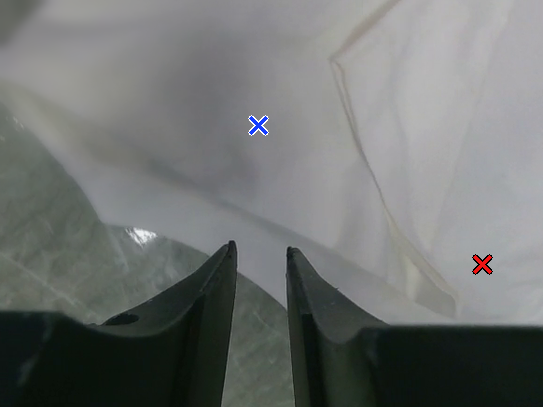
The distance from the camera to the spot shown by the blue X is 18.6 cm.
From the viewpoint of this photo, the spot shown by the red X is 27.3 cm away.
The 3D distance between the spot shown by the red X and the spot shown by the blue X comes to 20.7 cm.
